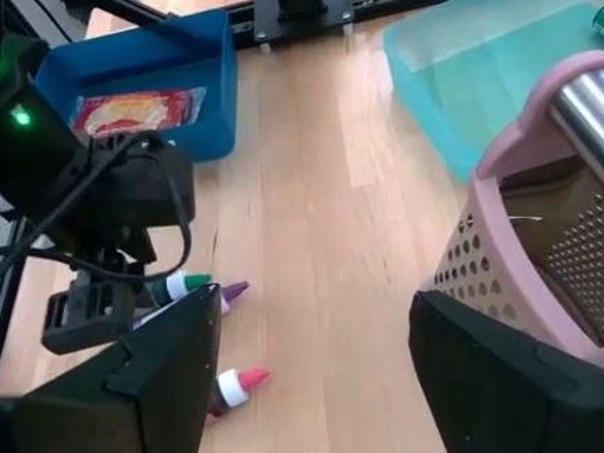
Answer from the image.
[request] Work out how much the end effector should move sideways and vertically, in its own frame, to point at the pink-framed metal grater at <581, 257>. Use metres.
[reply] 0.194 right / 0.070 down
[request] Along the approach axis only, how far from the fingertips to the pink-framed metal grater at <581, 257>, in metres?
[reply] 0.179
